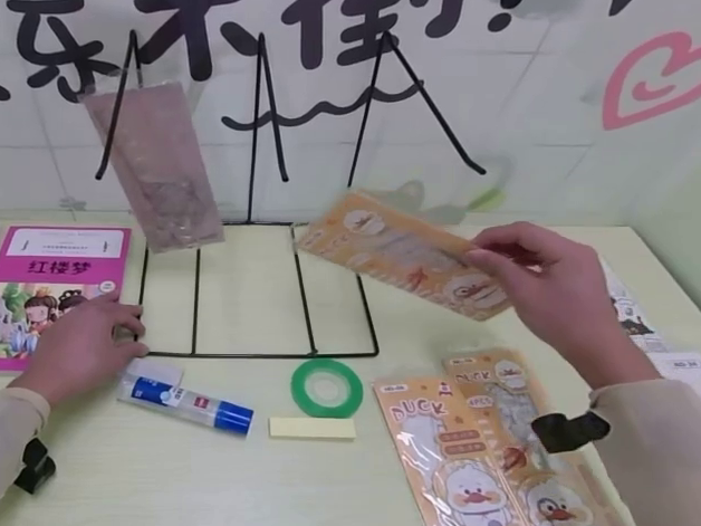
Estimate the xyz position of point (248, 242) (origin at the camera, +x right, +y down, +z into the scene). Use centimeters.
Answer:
(-12.3, -2.8, 62.7)

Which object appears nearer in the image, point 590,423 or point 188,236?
point 590,423

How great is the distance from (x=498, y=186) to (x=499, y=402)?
0.938 ft

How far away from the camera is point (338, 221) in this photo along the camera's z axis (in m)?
0.42

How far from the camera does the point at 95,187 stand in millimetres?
572

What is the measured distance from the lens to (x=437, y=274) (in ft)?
1.59

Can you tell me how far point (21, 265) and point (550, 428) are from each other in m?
0.54

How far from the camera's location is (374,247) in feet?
1.47

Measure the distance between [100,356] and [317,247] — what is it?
21.4cm

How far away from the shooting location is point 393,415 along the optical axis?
0.52 meters

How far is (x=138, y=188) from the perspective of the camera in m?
0.46

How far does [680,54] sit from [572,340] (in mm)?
348

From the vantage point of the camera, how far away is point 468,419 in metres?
0.53

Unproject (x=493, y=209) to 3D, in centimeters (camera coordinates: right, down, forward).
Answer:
(17.1, -7.6, 71.8)

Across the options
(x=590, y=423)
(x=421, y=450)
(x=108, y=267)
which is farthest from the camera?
(x=108, y=267)

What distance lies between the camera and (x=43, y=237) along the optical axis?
0.56 m

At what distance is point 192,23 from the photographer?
0.43m

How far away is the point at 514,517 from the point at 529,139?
0.41 meters

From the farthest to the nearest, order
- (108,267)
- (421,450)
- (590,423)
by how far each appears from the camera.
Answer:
(108,267)
(421,450)
(590,423)

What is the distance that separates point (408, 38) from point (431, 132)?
13.5cm

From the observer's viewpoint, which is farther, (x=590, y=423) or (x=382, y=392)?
(x=382, y=392)

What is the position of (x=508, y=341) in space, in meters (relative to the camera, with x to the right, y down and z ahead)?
(0.158, 0.090, 0.612)
